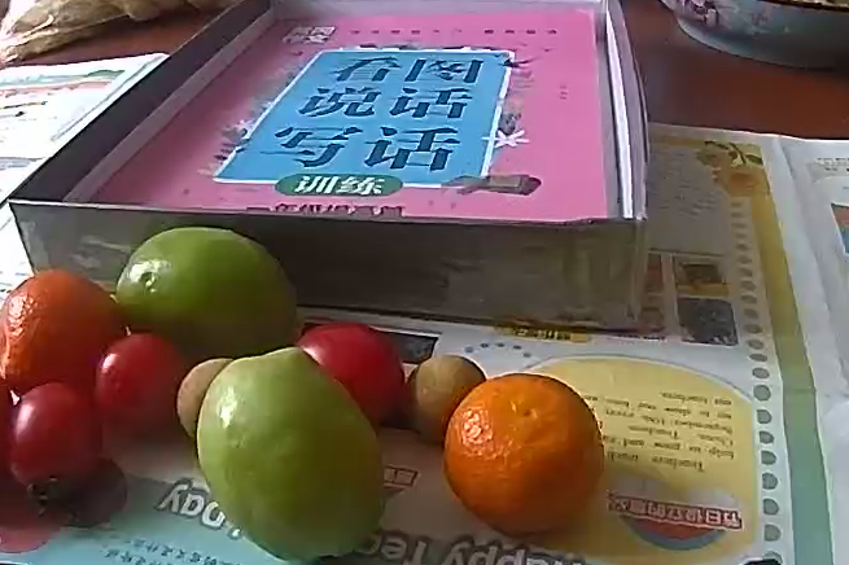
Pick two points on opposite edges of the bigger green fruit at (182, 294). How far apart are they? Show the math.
Real size ≈ 5.3 cm
Edge pixels: (117, 301), (289, 283)
Apparent size = sqrt((289 - 117)^2 + (301 - 283)^2) = 173 px
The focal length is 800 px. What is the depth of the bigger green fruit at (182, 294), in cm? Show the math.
Distance from the camera = focal length * real size / apparent size = 800 * 5.3 / 173 = 24.5 cm
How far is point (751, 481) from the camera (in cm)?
19.7
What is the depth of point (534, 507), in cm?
17.7
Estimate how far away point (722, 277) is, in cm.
27.0
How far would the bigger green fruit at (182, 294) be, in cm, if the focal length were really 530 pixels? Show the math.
Distance from the camera = focal length * real size / apparent size = 530 * 5.3 / 173 = 16.2 cm
